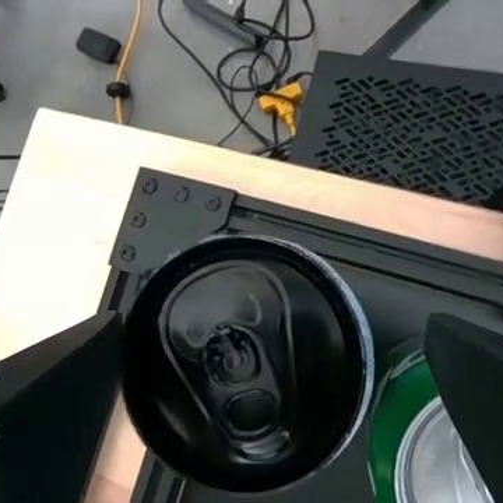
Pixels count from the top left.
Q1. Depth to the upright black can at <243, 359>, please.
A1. 10 centimeters

